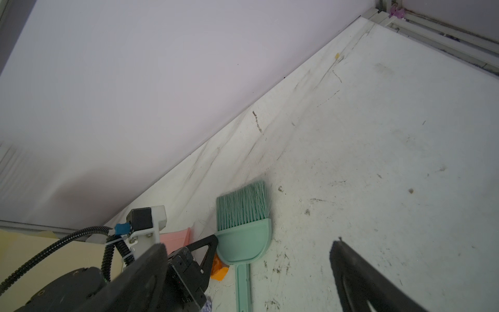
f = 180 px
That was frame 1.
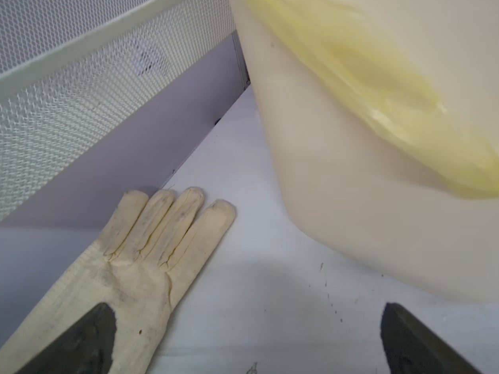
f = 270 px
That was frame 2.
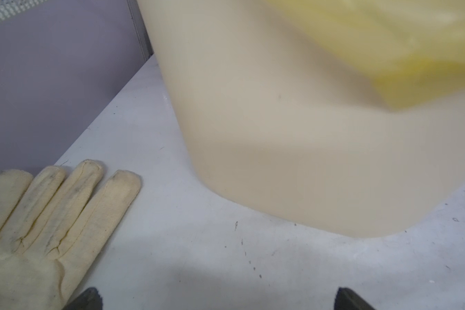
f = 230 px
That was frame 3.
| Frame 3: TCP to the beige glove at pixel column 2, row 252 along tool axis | 7 centimetres |
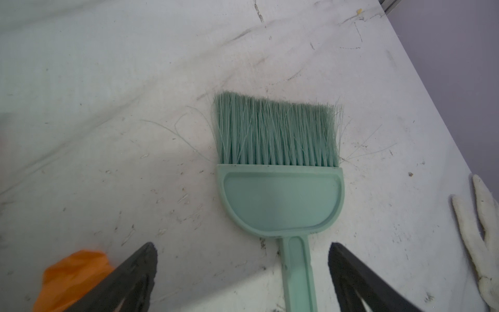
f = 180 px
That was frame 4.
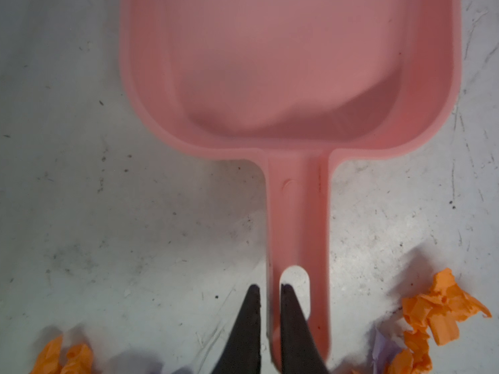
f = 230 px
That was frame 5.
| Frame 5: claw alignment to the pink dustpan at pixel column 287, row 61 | right 1 centimetre; up 8 centimetres |
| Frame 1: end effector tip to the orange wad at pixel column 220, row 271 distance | 24 centimetres |
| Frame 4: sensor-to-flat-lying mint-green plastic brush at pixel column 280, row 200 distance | 15 centimetres |
